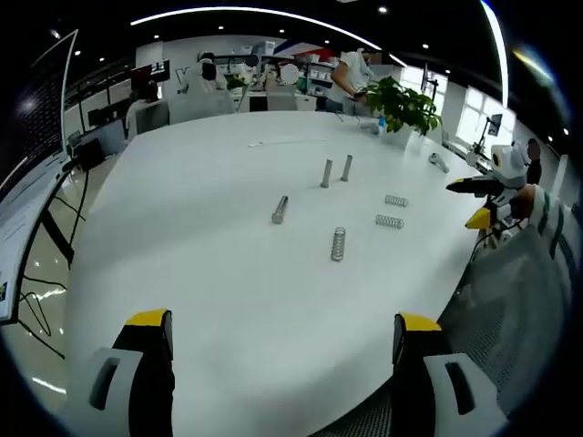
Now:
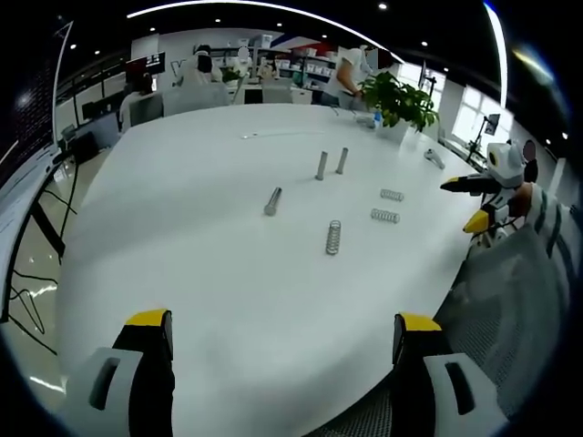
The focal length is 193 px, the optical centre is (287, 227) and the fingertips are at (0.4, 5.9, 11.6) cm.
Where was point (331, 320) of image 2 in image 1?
[334, 326]
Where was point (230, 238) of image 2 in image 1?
[238, 246]
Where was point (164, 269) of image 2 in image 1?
[169, 275]
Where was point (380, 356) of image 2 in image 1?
[382, 360]
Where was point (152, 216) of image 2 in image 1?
[159, 224]
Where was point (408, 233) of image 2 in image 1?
[412, 238]
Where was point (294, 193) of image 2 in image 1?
[300, 201]
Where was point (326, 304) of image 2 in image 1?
[331, 310]
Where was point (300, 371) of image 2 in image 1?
[301, 376]
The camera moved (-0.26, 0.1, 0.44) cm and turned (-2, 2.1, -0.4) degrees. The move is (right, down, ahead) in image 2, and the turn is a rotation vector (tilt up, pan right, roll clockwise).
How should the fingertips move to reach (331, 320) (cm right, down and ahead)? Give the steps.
Match in image 1: (334, 326)
Lens distortion: too large to triangulate
Depth by eye ≈ 17.3 cm
Right of the camera ≈ 4.3 cm
Down from the camera ≈ 9.4 cm
Offset = (right, down, depth) − fingertips = (4.3, 9.4, 17.3) − (0.4, 5.9, 11.6) = (3.9, 3.5, 5.7) cm
Would closing now pinch that exact spot? no
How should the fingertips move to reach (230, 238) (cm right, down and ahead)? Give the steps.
Match in image 1: (238, 246)
Lens distortion: small
With the camera's turn undone = (238, 246) rotated by (2, -2.1, 0.4) degrees = (230, 239)
Disparity in y = 239 − 238 = 1 px, too small to triangulate
Depth by eye ≈ 23.5 cm
Right of the camera ≈ -7.1 cm
Down from the camera ≈ 1.5 cm
Offset = (right, down, depth) − fingertips = (-7.1, 1.5, 23.5) − (0.4, 5.9, 11.6) = (-7.5, -4.4, 11.9) cm
Would closing now pinch that exact spot? no
